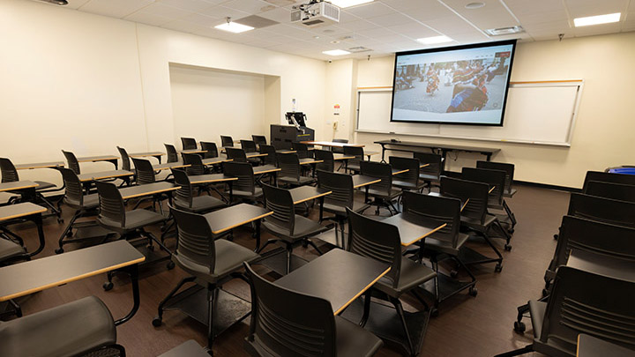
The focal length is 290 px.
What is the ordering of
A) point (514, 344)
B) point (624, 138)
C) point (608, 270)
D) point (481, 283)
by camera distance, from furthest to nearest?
point (624, 138) → point (481, 283) → point (514, 344) → point (608, 270)

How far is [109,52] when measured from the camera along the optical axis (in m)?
5.66

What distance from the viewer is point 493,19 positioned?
5.23 metres

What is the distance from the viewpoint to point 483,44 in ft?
23.0

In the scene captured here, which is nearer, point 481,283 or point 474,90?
point 481,283

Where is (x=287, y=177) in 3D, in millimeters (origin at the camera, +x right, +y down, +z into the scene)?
(-515, -15, 4926)

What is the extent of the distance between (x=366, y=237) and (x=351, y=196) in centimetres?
129

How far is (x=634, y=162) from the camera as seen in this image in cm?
588

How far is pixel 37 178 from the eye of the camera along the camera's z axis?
16.8ft

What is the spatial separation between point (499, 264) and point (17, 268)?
12.8 feet

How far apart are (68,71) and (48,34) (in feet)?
2.00

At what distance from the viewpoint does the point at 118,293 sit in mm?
2611

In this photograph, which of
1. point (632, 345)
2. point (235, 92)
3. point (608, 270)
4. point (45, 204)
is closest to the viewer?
point (632, 345)

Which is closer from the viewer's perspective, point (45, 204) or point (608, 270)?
point (608, 270)

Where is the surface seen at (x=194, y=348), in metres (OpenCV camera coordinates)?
(-0.52, 0.71, 1.22)

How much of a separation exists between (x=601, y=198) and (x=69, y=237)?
5.74m

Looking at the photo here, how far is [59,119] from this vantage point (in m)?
5.26

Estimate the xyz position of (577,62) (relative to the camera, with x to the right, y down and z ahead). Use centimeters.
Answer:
(557, -250, 624)

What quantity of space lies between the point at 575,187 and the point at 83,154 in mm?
10307

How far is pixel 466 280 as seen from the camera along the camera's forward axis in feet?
9.58

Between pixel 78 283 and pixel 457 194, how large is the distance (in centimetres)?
388

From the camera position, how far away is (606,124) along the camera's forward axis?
608 cm
